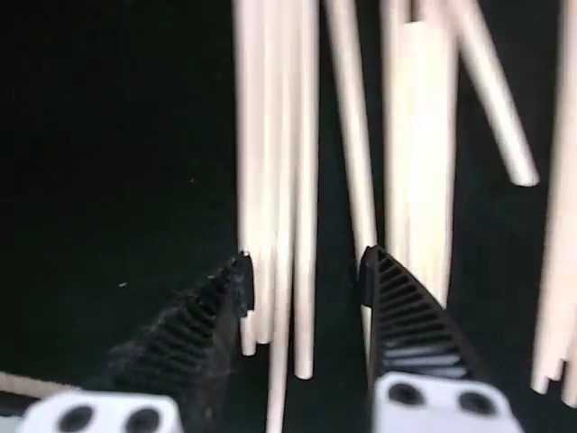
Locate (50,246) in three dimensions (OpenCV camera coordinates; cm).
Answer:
(-7.8, 1.2, 13.7)

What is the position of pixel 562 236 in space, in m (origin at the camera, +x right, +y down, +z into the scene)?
(0.110, 0.010, 0.162)

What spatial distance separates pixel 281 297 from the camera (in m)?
0.153

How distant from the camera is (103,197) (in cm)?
13.5

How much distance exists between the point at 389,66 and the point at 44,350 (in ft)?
0.507

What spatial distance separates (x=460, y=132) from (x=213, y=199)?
0.297 feet

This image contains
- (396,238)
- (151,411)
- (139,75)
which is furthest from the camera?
(396,238)

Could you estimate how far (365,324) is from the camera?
0.529 feet

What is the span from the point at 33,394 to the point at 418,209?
0.511ft

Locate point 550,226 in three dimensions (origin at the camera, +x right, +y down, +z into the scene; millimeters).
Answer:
(104, 6, 161)

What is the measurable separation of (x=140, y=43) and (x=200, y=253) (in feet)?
0.230

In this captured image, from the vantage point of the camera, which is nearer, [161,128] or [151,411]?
[151,411]

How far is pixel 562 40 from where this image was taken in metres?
0.141

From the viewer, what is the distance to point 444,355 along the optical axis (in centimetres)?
8.5

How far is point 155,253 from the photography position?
143mm

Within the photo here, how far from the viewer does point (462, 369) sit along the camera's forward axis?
0.269 ft

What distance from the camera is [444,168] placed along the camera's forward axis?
0.485 ft

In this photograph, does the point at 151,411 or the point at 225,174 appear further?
the point at 225,174

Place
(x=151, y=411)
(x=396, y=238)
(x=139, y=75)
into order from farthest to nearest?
1. (x=396, y=238)
2. (x=139, y=75)
3. (x=151, y=411)

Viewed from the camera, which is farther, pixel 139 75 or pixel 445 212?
pixel 445 212

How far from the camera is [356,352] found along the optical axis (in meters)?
0.165

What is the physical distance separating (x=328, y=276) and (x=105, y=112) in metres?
0.095

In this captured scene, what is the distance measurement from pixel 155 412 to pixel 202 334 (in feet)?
0.080
